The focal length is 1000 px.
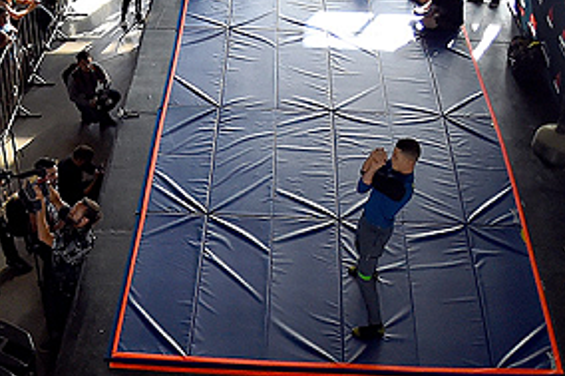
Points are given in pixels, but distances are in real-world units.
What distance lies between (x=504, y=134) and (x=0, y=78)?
5478mm

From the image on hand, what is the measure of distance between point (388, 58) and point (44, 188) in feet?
17.4

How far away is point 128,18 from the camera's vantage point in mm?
14525

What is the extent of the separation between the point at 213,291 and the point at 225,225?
93 cm

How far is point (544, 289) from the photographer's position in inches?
322

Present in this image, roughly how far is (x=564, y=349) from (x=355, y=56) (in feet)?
17.2

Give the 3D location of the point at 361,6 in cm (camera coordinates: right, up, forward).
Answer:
(98, 232, 1323)

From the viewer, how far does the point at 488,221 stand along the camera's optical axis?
900 cm

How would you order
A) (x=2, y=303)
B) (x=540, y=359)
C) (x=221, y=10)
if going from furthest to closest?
(x=221, y=10) → (x=2, y=303) → (x=540, y=359)

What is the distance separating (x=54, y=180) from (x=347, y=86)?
4187 millimetres

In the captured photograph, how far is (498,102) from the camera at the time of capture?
1114 centimetres

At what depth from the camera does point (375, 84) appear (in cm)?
1127

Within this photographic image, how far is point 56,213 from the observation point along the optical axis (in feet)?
25.8

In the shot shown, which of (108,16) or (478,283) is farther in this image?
(108,16)

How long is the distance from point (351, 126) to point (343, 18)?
9.38ft

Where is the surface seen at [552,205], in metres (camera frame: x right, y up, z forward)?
(2.36, -0.17, 9.26)

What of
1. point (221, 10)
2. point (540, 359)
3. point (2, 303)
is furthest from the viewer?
point (221, 10)

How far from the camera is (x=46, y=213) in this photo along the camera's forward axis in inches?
308

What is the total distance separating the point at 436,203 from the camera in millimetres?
9216

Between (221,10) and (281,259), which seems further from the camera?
(221,10)

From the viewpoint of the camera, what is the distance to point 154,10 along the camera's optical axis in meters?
13.1

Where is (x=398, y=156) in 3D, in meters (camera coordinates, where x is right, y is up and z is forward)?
(0.76, 0.21, 6.84)

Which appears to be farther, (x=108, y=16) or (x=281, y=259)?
(x=108, y=16)
